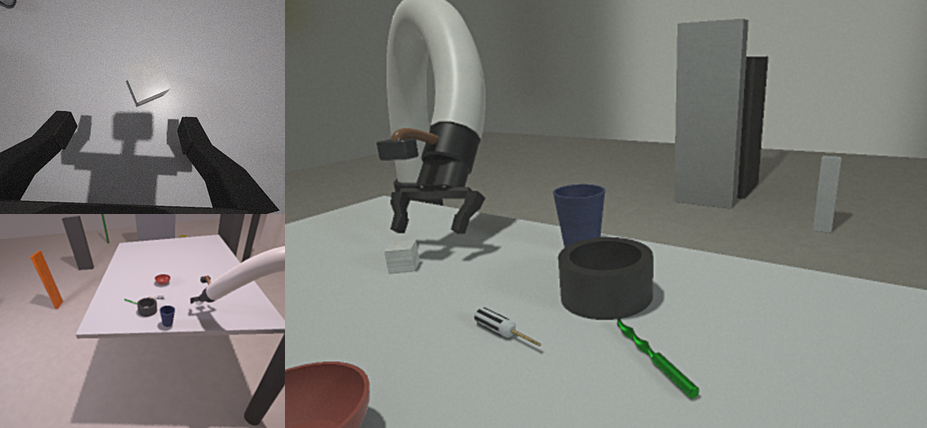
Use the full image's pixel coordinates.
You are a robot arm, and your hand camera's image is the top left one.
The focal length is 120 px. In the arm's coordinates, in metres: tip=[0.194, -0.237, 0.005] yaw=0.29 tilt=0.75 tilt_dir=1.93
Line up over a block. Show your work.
Block: at (147, 79)
Where the gripper would land if it went straight down: (133, 118)
Gap right in the image ≈ 0.015 m
Gap up in the image ≈ 0.035 m
Image right, in the arm's axes = (cos(yaw), sin(yaw)) = (cos(0.29), sin(0.29)) = (0.958, 0.286)
Image up, in the arm's axes = (-sin(yaw), cos(yaw)) = (-0.286, 0.958)
Move = gap right * image right + gap up * image up = 0.015 * (0.958, 0.286) + 0.035 * (-0.286, 0.958) = (0.004, 0.038) m
Target = tip + move = (0.194, -0.237) + (0.004, 0.038) = (0.198, -0.199) m
Length of the move = sqrt(0.004^2 + 0.038^2) = 0.038 m
Already lined up (within 0.02 m)? 0.038 >= 0.02, so no
